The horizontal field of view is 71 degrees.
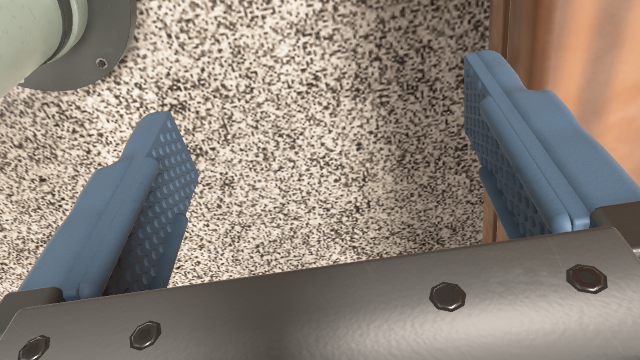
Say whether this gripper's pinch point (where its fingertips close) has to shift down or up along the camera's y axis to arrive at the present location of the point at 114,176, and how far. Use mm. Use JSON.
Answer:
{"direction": "down", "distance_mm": 19}

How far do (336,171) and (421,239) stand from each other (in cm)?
40.7

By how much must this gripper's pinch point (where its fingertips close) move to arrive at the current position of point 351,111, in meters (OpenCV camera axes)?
(0.084, -0.163, 1.057)

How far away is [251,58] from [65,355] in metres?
1.11

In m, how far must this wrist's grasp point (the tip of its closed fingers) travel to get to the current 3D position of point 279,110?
1.07

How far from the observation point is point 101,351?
0.07 metres

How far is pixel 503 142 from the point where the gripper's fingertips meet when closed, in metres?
0.07

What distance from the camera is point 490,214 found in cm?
45.7

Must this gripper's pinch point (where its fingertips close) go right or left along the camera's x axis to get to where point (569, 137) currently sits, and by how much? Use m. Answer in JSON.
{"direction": "right", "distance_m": 0.053}

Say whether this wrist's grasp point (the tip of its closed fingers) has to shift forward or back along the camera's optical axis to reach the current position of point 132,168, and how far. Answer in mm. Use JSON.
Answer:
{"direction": "back", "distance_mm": 28}

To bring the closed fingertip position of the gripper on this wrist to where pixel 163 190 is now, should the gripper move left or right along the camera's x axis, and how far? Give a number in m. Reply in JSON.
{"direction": "left", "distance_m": 0.047}

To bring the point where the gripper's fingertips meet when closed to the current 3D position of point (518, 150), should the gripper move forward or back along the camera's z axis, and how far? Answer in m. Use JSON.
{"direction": "back", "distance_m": 0.054}

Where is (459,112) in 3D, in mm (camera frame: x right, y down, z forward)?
(375, -181, 1213)

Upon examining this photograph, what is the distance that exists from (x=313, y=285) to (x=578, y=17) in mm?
273

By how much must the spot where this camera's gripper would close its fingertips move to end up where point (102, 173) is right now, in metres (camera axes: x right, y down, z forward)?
(-0.059, 0.018, -0.029)

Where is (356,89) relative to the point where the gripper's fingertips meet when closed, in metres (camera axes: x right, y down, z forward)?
(0.095, -0.214, 1.017)

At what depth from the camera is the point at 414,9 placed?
1.05m

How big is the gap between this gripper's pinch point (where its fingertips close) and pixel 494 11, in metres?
0.26

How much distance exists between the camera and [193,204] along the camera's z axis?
140.8 centimetres

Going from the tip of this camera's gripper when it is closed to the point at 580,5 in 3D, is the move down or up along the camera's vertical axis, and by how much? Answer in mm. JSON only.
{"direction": "up", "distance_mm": 80}
